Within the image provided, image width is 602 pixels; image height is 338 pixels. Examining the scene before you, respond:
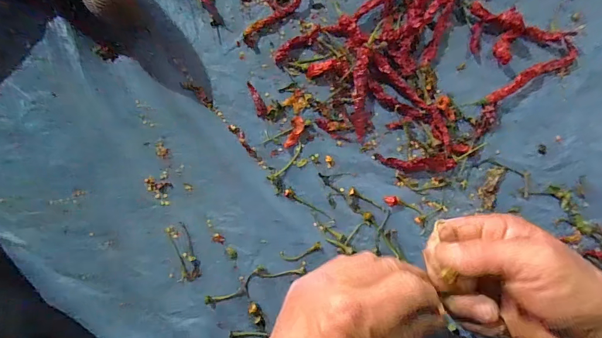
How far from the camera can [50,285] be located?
40.8 centimetres

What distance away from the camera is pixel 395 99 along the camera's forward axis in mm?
408

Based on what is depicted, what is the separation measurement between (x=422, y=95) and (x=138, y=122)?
0.318m

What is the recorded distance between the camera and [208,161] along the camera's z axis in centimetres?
41.4

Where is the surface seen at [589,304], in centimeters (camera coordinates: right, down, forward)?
(17.5, 8.2, 22.5)

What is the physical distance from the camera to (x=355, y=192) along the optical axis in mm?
407

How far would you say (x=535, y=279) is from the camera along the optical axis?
0.756 feet

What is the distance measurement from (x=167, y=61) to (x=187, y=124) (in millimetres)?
77

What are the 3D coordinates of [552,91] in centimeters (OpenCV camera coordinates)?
(28.0, -8.7, 41.4)

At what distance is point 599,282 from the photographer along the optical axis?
0.235m

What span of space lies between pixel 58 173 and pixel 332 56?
338 millimetres

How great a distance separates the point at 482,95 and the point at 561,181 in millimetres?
128

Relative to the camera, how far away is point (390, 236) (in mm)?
402

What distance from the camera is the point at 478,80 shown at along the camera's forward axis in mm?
413

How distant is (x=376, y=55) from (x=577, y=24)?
23.2 centimetres

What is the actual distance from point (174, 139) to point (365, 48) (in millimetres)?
232

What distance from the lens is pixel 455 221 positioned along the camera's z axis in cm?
27.8

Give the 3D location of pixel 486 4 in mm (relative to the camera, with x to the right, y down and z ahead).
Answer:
(207, -183, 414)
